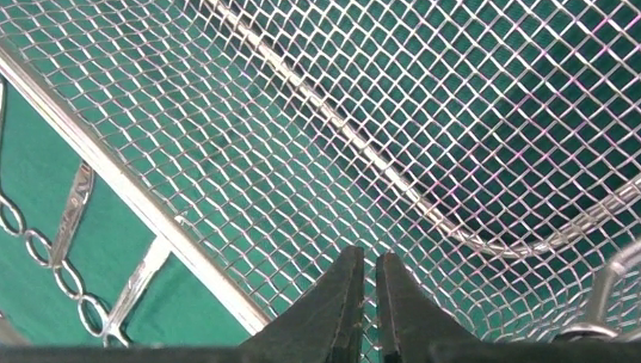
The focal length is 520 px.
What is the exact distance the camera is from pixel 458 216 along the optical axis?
18.3 centimetres

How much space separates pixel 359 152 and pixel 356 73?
0.029 m

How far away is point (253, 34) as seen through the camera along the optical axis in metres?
0.202

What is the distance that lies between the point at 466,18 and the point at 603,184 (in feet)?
0.223

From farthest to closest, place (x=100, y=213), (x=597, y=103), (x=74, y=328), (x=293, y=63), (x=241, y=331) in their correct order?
(x=74, y=328), (x=100, y=213), (x=241, y=331), (x=293, y=63), (x=597, y=103)

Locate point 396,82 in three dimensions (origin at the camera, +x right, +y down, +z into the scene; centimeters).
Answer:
(2.7, -3.4, 18.0)

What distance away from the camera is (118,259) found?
0.973 feet

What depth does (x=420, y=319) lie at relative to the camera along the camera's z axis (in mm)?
89

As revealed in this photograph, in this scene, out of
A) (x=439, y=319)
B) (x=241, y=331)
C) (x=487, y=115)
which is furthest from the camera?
(x=241, y=331)

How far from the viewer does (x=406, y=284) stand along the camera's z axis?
11.0cm

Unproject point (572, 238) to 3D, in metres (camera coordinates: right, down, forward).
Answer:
(0.084, 0.019, 0.164)

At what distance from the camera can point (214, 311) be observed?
26.5 centimetres

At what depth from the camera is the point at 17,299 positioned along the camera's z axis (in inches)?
15.71

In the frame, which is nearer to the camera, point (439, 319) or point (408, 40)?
point (439, 319)

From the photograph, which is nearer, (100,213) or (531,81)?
(531,81)

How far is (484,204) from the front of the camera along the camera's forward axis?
0.582 feet

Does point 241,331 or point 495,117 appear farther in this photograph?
point 241,331

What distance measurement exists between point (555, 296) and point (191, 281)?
0.175 meters

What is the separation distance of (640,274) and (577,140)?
45 mm

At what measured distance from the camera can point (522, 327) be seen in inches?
6.61

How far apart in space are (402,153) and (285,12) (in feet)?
0.219

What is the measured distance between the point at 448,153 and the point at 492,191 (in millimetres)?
20

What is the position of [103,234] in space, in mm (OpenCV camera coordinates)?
(-117, 29, 295)
